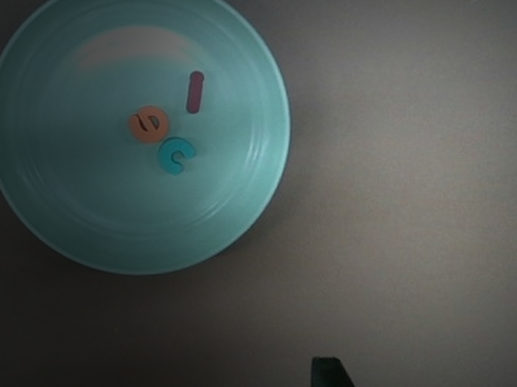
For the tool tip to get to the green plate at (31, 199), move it 4 in left, 1 in up and 8 in forward.
